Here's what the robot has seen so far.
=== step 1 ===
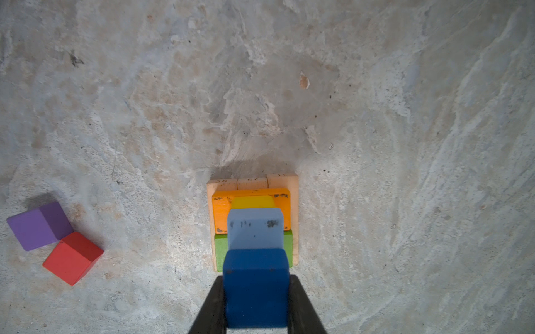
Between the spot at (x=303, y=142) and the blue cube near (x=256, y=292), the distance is 114 millimeters.
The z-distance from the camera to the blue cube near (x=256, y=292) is 84 millimeters.
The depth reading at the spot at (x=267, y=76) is 149 millimeters.
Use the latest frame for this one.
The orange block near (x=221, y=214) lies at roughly 140 millimeters from the camera.
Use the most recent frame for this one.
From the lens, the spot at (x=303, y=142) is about 160 millimeters away.
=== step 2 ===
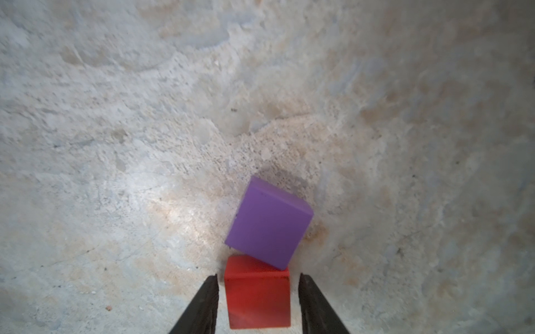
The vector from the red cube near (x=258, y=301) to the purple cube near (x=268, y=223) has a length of 38 millimeters.
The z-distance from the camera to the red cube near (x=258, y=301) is 89 millimeters.
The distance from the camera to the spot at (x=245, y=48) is 79 millimeters.
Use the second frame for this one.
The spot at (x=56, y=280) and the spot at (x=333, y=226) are 157 millimeters apart.
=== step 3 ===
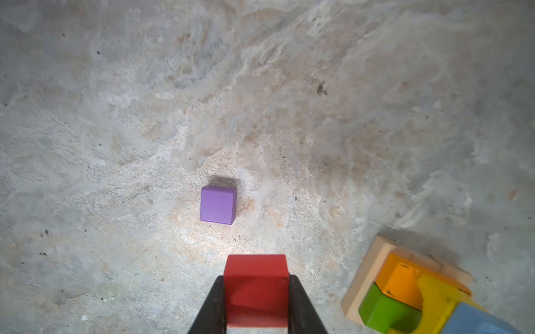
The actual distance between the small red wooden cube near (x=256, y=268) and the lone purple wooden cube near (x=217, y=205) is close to 87 millimeters.
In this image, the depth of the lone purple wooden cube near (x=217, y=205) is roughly 168 millimeters.
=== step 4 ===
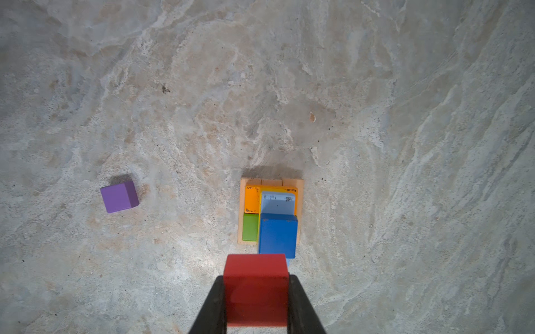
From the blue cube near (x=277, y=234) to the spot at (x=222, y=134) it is 133 millimeters.
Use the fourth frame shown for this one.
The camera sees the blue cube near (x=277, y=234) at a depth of 150 millimeters.
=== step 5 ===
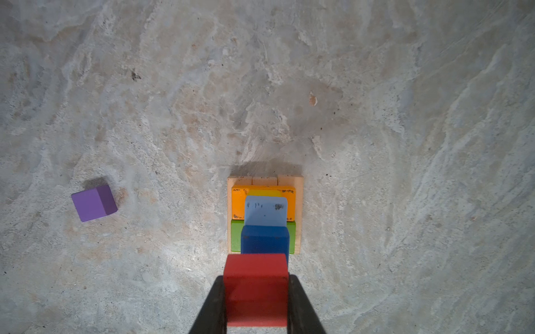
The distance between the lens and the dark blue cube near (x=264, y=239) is 114 millimeters.
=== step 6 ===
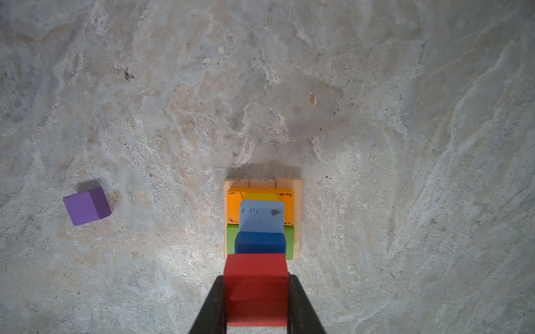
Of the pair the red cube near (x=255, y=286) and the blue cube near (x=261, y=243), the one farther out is the blue cube.
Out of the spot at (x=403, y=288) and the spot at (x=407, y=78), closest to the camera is the spot at (x=407, y=78).
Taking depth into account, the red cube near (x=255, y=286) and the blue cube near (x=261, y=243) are 26 millimeters apart.
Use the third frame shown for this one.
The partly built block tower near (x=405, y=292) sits 145 millimeters from the camera.
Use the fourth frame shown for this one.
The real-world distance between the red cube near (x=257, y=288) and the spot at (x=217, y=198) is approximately 159 millimeters.
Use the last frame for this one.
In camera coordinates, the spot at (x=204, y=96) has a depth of 179 millimeters.
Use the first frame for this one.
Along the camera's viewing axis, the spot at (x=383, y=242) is 181 millimeters out.
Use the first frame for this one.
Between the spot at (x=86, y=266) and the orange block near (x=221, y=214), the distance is 130 millimeters.
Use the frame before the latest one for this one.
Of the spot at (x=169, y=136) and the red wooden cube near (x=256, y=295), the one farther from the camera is the spot at (x=169, y=136).
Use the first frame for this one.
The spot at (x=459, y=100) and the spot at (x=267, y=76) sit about 161 millimeters from each other.
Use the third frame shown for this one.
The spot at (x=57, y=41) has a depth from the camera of 179 millimeters.
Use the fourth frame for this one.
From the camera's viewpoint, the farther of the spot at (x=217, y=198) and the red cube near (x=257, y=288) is the spot at (x=217, y=198).
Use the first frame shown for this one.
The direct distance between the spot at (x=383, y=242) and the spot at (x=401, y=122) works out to 105 millimeters.
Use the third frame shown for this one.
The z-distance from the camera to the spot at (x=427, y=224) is 165 millimeters.
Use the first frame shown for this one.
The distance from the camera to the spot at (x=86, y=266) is 161 millimeters.
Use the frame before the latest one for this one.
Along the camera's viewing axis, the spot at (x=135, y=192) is 205 millimeters out.
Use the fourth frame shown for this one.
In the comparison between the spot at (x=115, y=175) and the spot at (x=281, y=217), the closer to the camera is the spot at (x=281, y=217).
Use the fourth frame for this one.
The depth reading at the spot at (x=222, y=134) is 226 millimeters.
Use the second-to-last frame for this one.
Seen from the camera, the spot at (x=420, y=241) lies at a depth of 200 millimeters.
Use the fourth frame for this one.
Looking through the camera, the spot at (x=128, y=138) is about 226 millimeters away.
